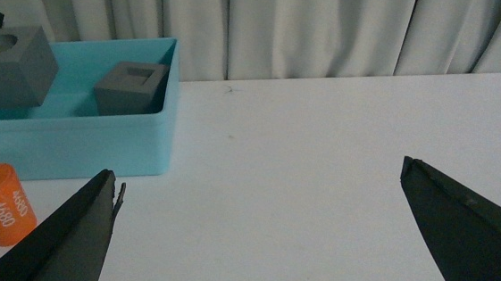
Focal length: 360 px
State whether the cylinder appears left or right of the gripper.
left
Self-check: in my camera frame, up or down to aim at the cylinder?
down
